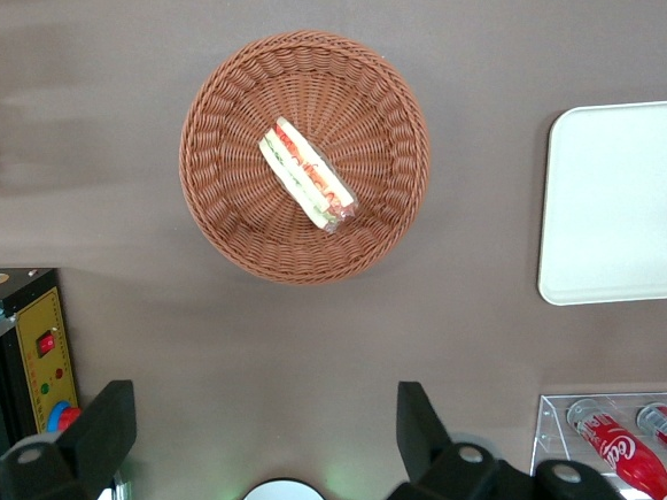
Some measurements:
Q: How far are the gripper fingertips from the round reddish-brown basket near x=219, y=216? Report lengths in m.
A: 0.416 m
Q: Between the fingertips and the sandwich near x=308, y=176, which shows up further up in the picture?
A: the sandwich near x=308, y=176
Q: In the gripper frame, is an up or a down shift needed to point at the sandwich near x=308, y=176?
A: up
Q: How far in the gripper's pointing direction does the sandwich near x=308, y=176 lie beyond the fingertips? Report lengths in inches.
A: 13.3 in
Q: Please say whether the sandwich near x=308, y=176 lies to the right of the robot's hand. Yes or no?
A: yes
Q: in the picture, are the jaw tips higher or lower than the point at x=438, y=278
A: lower
